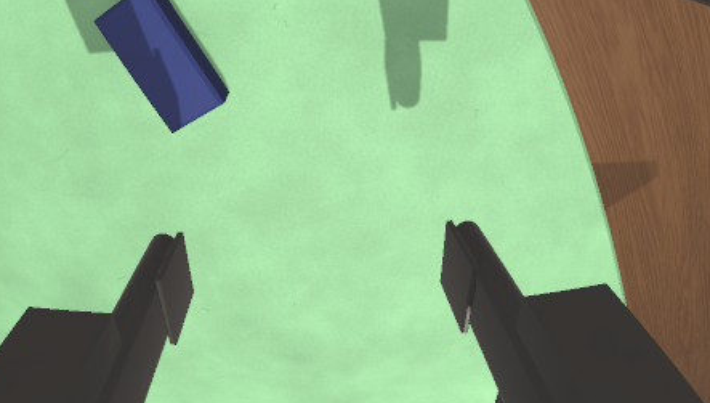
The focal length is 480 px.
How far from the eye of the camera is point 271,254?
0.18 meters

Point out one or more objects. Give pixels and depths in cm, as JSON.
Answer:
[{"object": "block", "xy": [162, 56], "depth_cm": 12.1}]

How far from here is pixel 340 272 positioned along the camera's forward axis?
0.598 ft

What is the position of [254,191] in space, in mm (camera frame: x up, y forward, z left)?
(3, 160, 34)

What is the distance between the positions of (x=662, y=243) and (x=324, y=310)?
1.71 meters

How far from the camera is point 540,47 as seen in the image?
139mm

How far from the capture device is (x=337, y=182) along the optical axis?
161mm

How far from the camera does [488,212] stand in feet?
0.56

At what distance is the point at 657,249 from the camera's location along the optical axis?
1.49m

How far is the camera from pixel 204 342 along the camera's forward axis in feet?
0.66

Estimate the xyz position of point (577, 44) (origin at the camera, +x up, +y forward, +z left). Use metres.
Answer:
(0.377, 1.076, -0.570)

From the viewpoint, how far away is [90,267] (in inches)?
6.91
